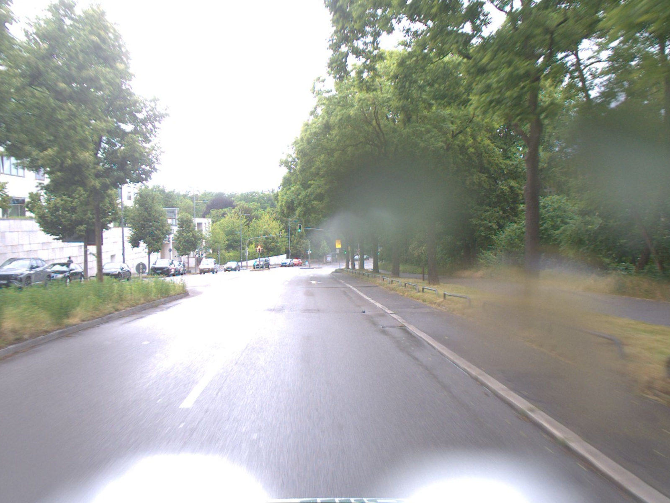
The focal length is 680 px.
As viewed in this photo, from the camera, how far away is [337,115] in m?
26.6

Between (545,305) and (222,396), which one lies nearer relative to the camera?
(222,396)

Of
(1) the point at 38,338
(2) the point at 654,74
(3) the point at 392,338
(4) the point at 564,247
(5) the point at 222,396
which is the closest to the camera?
(2) the point at 654,74

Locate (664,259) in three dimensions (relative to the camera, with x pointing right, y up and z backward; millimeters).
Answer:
(10002, -233, -20800)

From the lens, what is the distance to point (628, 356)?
326 inches

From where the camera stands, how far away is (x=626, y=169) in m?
21.7

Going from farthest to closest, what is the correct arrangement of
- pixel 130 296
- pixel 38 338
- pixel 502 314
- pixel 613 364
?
pixel 130 296 → pixel 502 314 → pixel 38 338 → pixel 613 364

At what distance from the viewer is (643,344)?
9.40 metres

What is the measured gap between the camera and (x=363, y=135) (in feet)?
85.2

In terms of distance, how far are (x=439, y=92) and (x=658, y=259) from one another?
31.6ft

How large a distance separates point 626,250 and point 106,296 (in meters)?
18.0

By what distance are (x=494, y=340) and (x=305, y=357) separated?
11.5 ft

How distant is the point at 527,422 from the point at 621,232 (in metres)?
20.3

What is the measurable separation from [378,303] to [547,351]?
37.9 ft

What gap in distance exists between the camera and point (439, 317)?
15899 millimetres

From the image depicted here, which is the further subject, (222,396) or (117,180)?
(117,180)

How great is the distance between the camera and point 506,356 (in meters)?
9.86

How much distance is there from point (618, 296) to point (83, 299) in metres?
14.8

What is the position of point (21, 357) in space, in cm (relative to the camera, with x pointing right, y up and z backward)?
(-470, -151, -1002)

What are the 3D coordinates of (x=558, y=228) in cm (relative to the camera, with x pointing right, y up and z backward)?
(961, 93, -2936)

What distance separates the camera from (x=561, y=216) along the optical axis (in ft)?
97.9

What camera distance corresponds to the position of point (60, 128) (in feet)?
40.0

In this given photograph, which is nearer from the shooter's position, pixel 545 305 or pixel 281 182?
pixel 545 305
